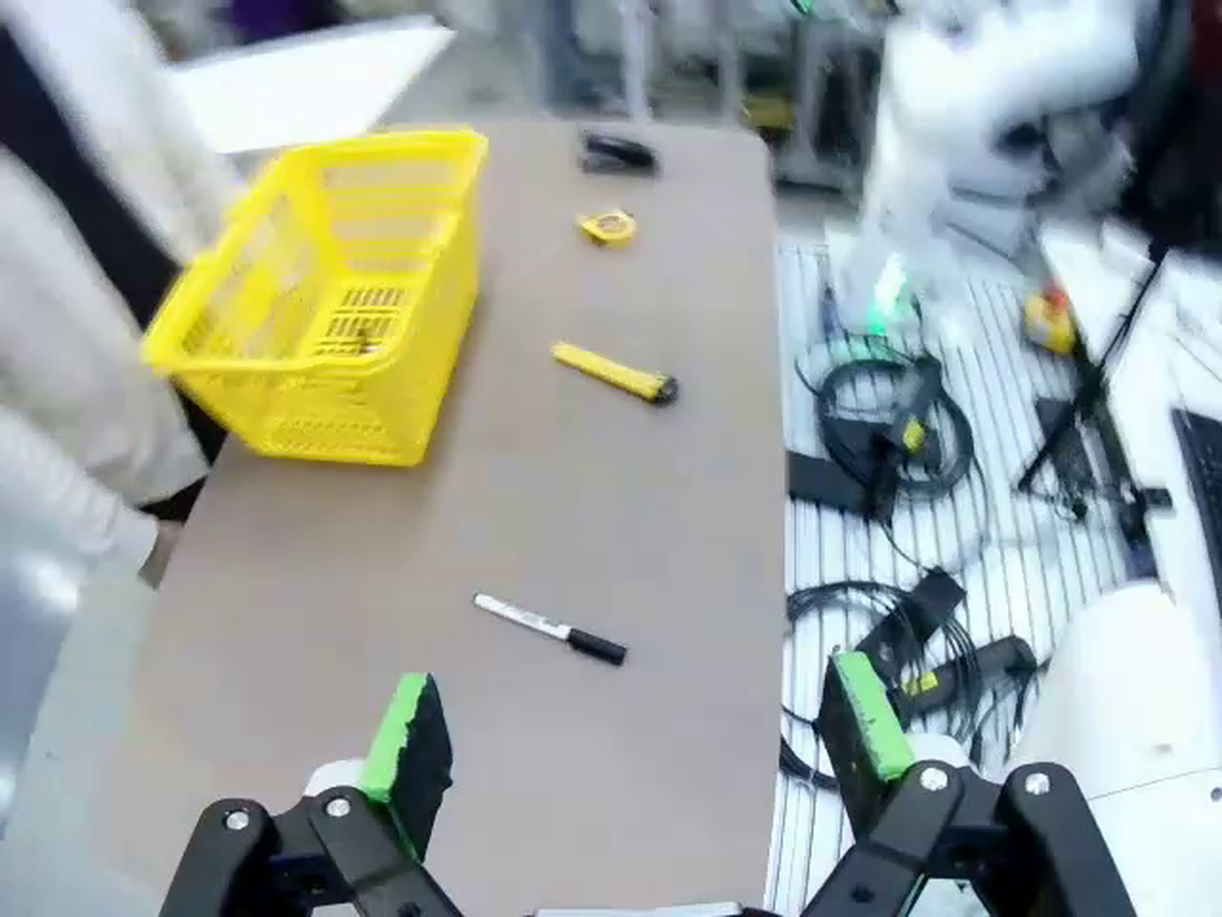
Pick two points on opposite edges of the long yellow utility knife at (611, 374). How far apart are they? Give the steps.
True size ≈ 14.2 cm
Edge pixels: (553, 356), (677, 395)
Size in pixels = √((677 − 553)² + (395 − 356)²) = 130 px
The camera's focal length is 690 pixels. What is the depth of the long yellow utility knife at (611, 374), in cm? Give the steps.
Depth = focal length × true size ÷ size in pixels = 690 × 14.2 ÷ 130 = 75.4 cm
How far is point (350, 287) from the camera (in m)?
0.810
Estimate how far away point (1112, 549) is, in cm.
73.4
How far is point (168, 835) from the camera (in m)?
0.449
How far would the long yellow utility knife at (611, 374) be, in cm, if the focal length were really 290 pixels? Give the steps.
Depth = focal length × true size ÷ size in pixels = 290 × 14.2 ÷ 130 = 31.7 cm
